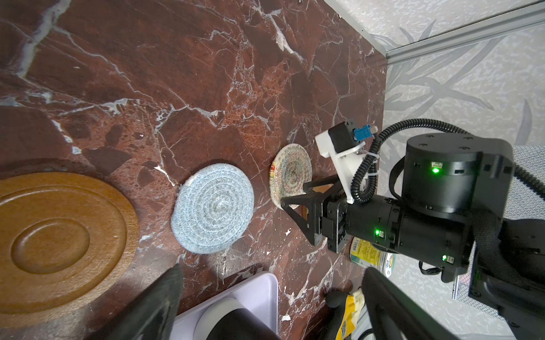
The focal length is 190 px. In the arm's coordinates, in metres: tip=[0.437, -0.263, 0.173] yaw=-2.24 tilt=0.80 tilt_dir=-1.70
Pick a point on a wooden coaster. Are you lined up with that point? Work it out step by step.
Wooden coaster: pixel (71, 233)
Going straight down, the gripper lands at: (174, 209)
Offset right in the picture: about -0.079 m
Offset up in the picture: about -0.002 m
Picture right, in the arm's axes = (cos(yaw), sin(yaw)) = (cos(-2.24), sin(-2.24)) = (-0.620, -0.784)
Picture up, in the arm's axes = (-sin(yaw), cos(yaw)) = (0.784, -0.620)
Move = offset right * picture right + offset up * picture up = -0.079 * (-0.620, -0.784) + (-0.002) * (0.784, -0.620) = (0.047, 0.063) m
Target = tip + move = (0.437, -0.263) + (0.047, 0.063) = (0.484, -0.200) m
Length of the move = sqrt(0.047^2 + 0.063^2) = 0.079 m
Lined up (within 0.02 m)? 0.079 >= 0.02, so no
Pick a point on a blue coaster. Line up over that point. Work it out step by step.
Blue coaster: pixel (213, 213)
Going straight down, the gripper lands at: (174, 209)
Offset right in the picture: about 0.043 m
Offset up in the picture: about -0.012 m
Picture right, in the arm's axes = (cos(yaw), sin(yaw)) = (cos(-2.24), sin(-2.24)) = (-0.620, -0.784)
Picture up, in the arm's axes = (-sin(yaw), cos(yaw)) = (0.784, -0.620)
Move = offset right * picture right + offset up * picture up = 0.043 * (-0.620, -0.784) + (-0.012) * (0.784, -0.620) = (-0.036, -0.026) m
Target = tip + move = (0.437, -0.263) + (-0.036, -0.026) = (0.401, -0.289) m
Length of the move = sqrt((-0.036)^2 + (-0.026)^2) = 0.044 m
Lined up to begin with (within 0.02 m)? 0.044 >= 0.02, so no
